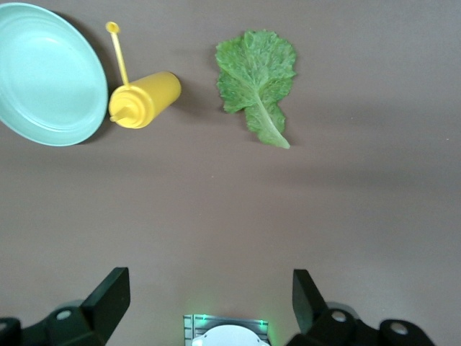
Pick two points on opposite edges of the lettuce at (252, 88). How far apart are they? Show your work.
Physical size ≈ 13.8 cm
Edges: (249, 130), (258, 30)
Size in the image = sqrt((258 - 249)^2 + (130 - 30)^2) = 100 px
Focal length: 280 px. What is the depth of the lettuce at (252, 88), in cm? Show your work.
Distance from the camera = focal length * physical size / size in the image = 280 * 13.8 / 100 = 38.6 cm
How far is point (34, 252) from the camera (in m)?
0.585
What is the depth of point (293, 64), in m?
0.400
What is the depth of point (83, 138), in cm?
43.9
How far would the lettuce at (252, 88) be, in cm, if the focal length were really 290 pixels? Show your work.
Distance from the camera = focal length * physical size / size in the image = 290 * 13.8 / 100 = 40.0 cm
